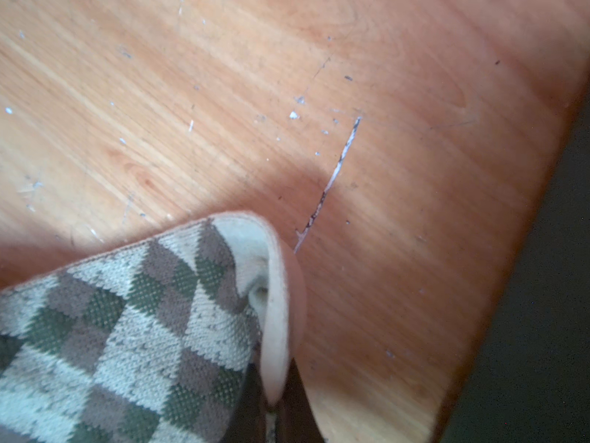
- The sock located at x=117, y=337: less than 34 mm from camera? Return JSON.
- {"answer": false}
- please estimate depth for point x=165, y=368
Give it in millimetres. Return JSON.
- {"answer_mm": 87}
- How far from the camera would you say point x=17, y=361 is? Give it in millimetres. Return JSON.
- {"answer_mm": 76}
- Checking: how far is point x=226, y=167 from my camera right now? Give it in millimetres. Return JSON.
- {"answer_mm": 102}
- Compare the depth of point x=491, y=27 and point x=44, y=417; which is closer to the camera? Return JSON.
- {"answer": "point x=44, y=417"}
